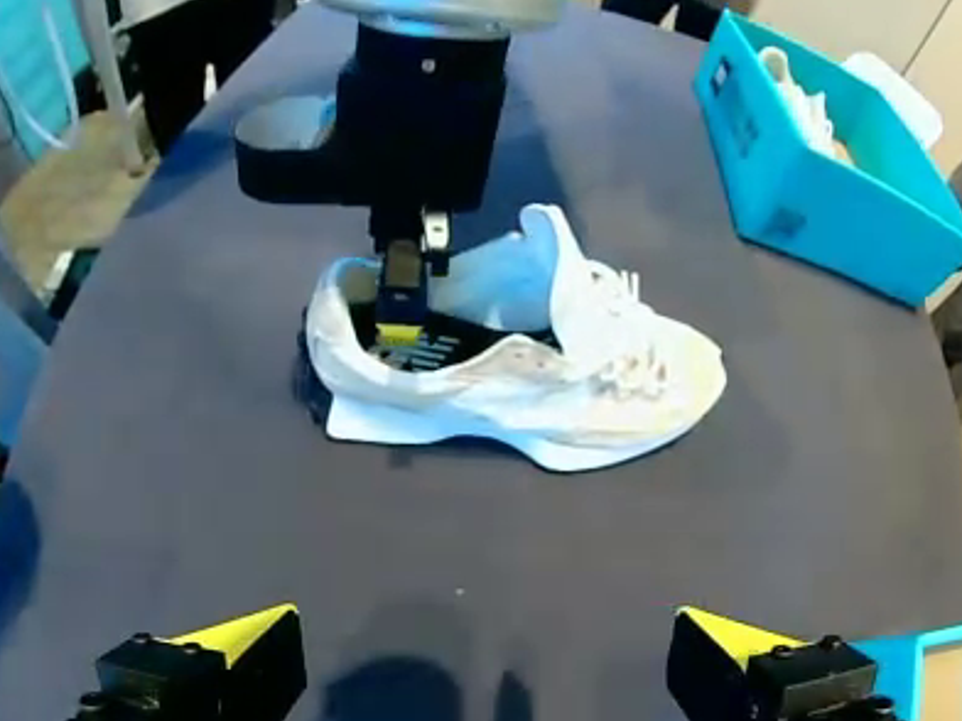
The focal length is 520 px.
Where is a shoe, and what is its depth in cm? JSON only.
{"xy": [543, 359], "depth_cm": 27.0}
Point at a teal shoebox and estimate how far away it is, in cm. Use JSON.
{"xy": [882, 219], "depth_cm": 39.3}
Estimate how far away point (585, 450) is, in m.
0.342
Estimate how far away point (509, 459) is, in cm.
35.7
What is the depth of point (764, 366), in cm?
41.7
